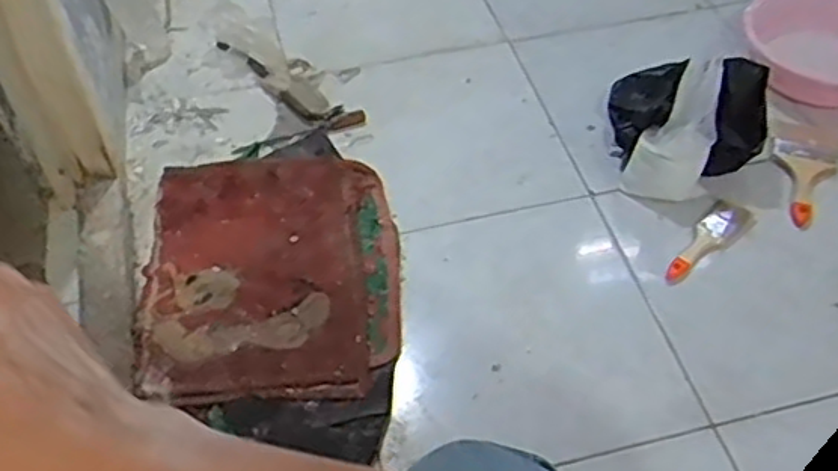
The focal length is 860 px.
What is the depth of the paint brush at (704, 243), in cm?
120.9
